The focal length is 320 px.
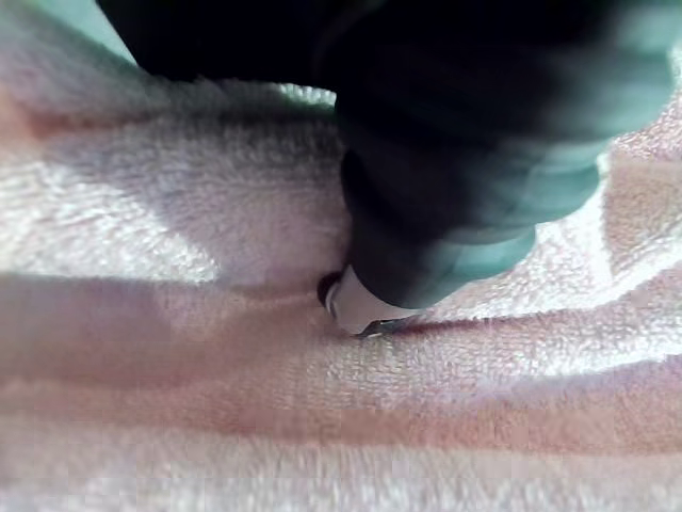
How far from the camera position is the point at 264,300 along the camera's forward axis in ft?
0.388

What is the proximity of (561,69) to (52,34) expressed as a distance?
0.484ft

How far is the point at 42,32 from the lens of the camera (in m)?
0.103

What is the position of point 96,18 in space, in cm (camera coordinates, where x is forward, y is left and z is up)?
(10.2, 8.1, 7.9)

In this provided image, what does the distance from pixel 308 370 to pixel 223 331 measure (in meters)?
0.035

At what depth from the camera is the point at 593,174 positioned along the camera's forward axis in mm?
66

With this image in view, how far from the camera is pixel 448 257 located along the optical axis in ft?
0.250

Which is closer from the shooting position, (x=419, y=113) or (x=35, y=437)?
(x=419, y=113)

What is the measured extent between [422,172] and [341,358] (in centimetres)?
7.3

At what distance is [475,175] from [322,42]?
0.039m

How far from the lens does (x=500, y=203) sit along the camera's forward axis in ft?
0.207

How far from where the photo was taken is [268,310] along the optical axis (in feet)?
0.391

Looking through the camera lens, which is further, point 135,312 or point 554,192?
point 135,312

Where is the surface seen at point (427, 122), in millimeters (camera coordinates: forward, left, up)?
(58, -14, 26)

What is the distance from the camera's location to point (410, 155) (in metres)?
0.063

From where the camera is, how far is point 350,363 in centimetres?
11.2

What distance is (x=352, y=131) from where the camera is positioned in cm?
7.0

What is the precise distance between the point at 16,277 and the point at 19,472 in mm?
66

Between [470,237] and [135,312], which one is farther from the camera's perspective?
[135,312]

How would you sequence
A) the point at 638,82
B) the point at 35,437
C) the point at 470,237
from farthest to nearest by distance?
1. the point at 35,437
2. the point at 470,237
3. the point at 638,82

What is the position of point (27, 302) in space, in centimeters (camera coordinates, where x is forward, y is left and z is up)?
(11.7, 11.6, -1.3)

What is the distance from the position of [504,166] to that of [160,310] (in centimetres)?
12.1

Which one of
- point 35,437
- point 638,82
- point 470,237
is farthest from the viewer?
point 35,437
